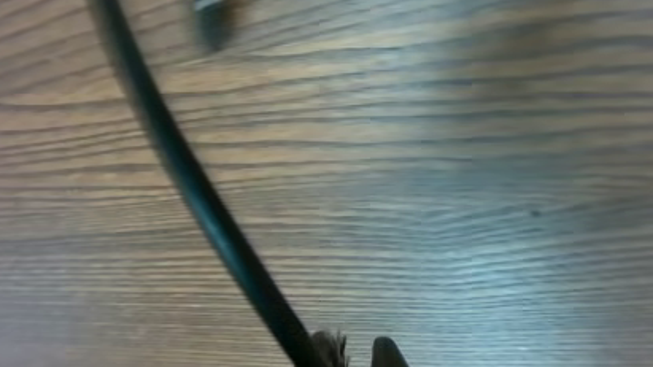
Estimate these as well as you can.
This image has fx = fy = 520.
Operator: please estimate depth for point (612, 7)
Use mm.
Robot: Depth: 156 mm.
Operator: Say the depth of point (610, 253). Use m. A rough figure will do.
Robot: The depth is 0.19 m.
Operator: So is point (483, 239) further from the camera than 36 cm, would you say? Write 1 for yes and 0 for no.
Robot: 0
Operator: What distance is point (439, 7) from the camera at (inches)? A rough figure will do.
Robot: About 7 in from the camera.
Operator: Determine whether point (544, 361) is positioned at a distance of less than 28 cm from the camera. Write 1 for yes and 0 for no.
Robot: 1
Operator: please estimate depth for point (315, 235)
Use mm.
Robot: Estimated at 227 mm.
